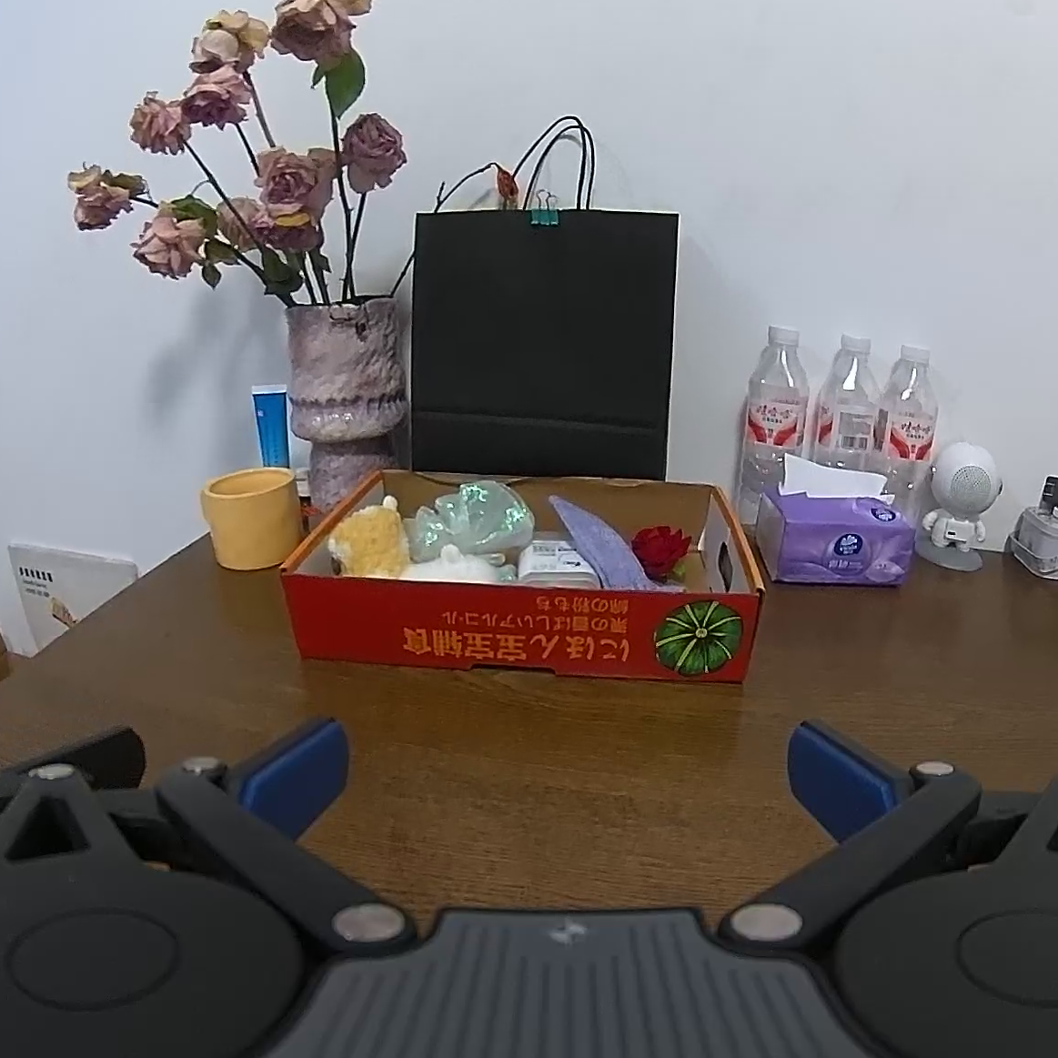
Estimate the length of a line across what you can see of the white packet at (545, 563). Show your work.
Actual size ~ 5.3 cm
Edge pixels: (521, 562), (590, 565)
Apparent size = sqrt((590 - 521)**2 + (565 - 562)**2) = 69 px
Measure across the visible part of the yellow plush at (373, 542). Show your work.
Actual size ~ 5.6 cm
Edge pixels: (332, 556), (404, 532)
Apparent size = sqrt((404 - 332)**2 + (556 - 532)**2) = 76 px
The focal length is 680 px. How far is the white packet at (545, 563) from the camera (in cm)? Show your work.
Distance from the camera = focal length * actual size / apparent size = 680 * 5.3 / 69 = 52.2 cm
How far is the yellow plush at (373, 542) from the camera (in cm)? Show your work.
Distance from the camera = focal length * actual size / apparent size = 680 * 5.6 / 76 = 50.1 cm
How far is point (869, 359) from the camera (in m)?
0.658
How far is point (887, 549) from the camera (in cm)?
58.1
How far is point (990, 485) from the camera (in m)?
0.613
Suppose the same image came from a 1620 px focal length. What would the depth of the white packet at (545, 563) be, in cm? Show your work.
Distance from the camera = focal length * actual size / apparent size = 1620 * 5.3 / 69 = 124.4 cm
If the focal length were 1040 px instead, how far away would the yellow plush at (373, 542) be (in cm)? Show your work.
Distance from the camera = focal length * actual size / apparent size = 1040 * 5.6 / 76 = 76.6 cm
